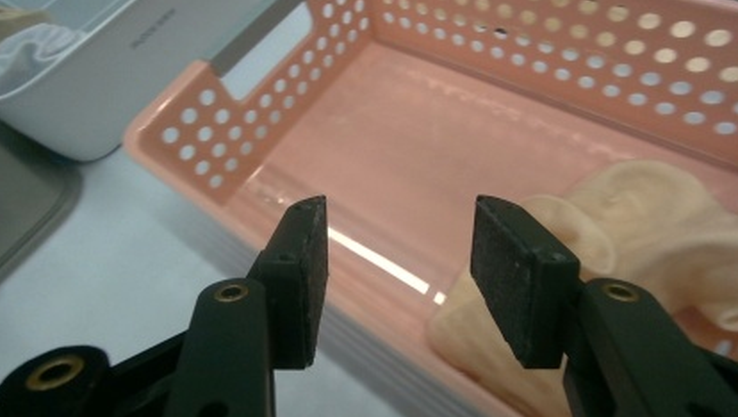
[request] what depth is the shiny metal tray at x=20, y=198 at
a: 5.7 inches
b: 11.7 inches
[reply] b
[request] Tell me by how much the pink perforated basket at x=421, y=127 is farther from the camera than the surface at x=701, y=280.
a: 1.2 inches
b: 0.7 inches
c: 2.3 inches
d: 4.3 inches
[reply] d
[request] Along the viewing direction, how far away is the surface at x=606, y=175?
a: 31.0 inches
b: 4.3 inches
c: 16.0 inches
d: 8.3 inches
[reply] d
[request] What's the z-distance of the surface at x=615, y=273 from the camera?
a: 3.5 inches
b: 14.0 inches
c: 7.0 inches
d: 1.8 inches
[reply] c
